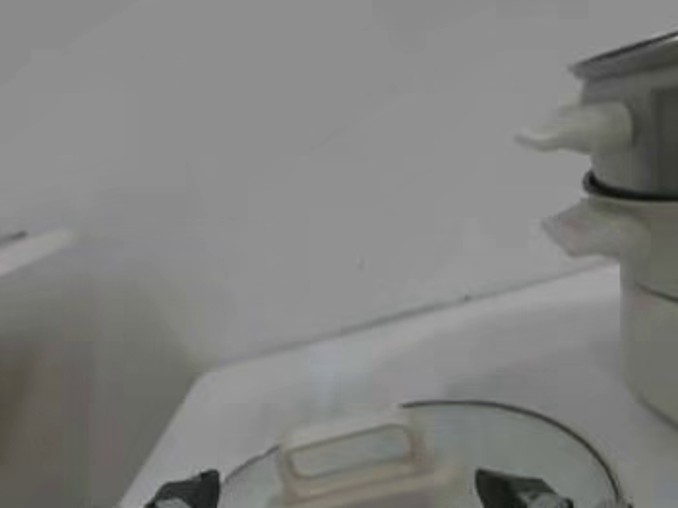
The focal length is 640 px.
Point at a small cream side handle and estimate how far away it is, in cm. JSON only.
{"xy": [587, 128], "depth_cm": 33.3}
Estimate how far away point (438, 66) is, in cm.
64.1
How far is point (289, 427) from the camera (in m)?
0.542
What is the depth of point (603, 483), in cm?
35.8
